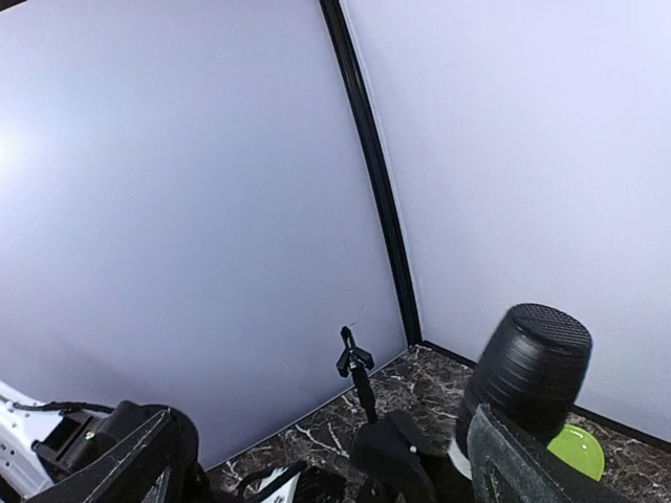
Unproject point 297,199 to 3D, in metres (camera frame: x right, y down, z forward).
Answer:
(-0.054, -0.100, 0.677)

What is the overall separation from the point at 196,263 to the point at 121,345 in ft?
0.656

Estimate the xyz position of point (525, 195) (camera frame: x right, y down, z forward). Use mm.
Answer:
(305, -87, 486)

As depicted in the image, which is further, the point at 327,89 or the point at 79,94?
the point at 327,89

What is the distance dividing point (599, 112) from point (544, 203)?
0.164 m

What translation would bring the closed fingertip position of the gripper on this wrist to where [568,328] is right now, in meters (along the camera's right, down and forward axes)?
(0.087, -0.025, 0.013)

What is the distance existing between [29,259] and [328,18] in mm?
715

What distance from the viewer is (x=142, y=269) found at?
0.545 metres

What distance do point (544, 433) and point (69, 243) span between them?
0.619m

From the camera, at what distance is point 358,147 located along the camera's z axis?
2.398ft

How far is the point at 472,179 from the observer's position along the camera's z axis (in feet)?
1.857

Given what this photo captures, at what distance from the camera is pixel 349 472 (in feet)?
1.748

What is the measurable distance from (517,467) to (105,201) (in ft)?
1.971

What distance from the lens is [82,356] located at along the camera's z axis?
501 mm

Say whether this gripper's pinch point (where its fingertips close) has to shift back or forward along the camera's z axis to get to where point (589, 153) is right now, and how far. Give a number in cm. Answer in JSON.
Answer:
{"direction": "forward", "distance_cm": 27.8}

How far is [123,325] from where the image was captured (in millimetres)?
537

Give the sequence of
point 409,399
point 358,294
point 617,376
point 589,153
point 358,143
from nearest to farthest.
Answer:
point 589,153, point 617,376, point 409,399, point 358,143, point 358,294

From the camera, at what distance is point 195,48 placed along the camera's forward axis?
20.78 inches

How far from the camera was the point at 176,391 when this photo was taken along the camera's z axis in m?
0.598

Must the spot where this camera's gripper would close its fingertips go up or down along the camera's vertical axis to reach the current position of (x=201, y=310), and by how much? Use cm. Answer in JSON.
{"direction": "down", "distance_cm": 5.2}

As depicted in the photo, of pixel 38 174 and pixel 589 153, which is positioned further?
pixel 38 174

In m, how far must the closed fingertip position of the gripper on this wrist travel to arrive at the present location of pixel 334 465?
0.562

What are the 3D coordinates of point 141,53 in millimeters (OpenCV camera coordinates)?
(-307, -330, 481)

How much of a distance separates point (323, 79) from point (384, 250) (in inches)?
15.61

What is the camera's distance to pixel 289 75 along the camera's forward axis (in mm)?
629

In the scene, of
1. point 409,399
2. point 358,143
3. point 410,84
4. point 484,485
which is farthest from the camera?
point 358,143

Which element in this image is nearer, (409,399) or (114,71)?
(114,71)
